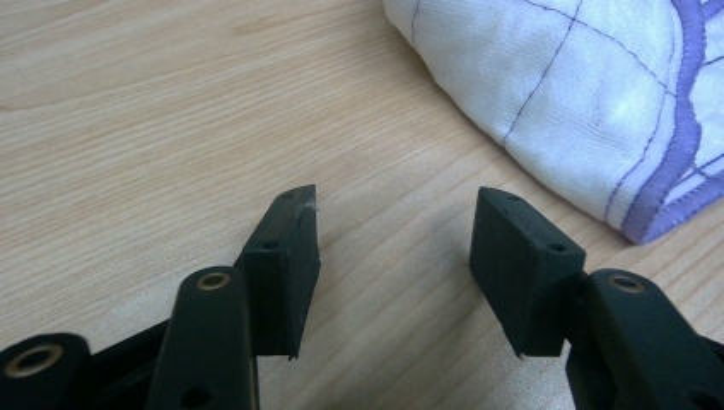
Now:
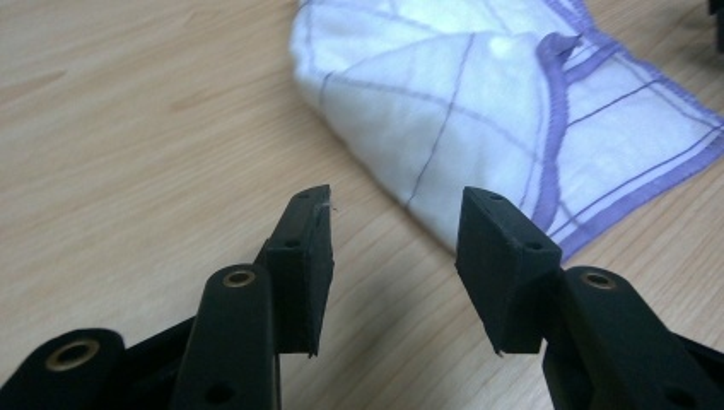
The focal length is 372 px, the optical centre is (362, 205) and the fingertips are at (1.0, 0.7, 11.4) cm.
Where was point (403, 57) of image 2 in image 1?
out of view
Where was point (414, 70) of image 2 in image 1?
out of view
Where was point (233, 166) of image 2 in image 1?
[302, 93]
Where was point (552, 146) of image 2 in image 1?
[685, 79]
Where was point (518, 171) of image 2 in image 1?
[647, 102]
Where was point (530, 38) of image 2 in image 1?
out of view
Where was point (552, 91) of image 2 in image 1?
[684, 18]
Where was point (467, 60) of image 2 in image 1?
out of view
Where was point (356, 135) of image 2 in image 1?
[450, 56]
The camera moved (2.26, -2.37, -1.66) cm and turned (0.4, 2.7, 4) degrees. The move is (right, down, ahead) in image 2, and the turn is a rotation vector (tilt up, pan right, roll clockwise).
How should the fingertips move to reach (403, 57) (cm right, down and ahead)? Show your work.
Match in image 1: out of view, so can't triangulate
Depth by eye ≈ 13.7 cm
Right of the camera = (x - centre x) * depth / focal length = (403 - 362) * 13.7 / 372 = 1.5 cm
Down from the camera = (y - centre y) * depth / focal length = (57 - 205) * 13.7 / 372 = -5.5 cm
Offset = (right, down, depth) - fingertips = (1.5, -5.5, 13.7) - (1.0, 0.7, 11.4) = (0.5, -6.2, 2.3) cm
Would the fingertips close on that exact spot? no
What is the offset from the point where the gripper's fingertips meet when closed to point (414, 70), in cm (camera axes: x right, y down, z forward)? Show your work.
Match in image 1: out of view, so can't triangulate
Depth by eye ≈ 13.3 cm
Right of the camera = (x - centre x) * depth / focal length = (414 - 362) * 13.3 / 372 = 1.9 cm
Down from the camera = (y - centre y) * depth / focal length = (70 - 205) * 13.3 / 372 = -4.8 cm
Offset = (right, down, depth) - fingertips = (1.9, -4.8, 13.3) - (1.0, 0.7, 11.4) = (0.9, -5.5, 1.9) cm
Would the fingertips close on that exact spot? no
